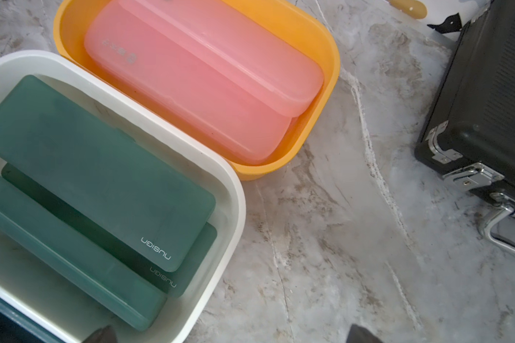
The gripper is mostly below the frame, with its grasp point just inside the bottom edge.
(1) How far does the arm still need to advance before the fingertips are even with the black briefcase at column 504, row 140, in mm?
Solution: 163
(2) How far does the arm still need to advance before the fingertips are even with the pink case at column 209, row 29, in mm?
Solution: 201
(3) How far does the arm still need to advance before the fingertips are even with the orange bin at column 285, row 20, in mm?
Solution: 230
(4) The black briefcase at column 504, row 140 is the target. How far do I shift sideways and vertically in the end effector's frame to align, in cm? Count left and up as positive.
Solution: -24.7, 3.3
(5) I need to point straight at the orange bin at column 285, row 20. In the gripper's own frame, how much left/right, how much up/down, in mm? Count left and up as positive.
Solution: -50, 128
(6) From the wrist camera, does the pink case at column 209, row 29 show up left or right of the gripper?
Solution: left
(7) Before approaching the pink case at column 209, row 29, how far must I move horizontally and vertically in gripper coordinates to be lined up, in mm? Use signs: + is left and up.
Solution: 23, 118
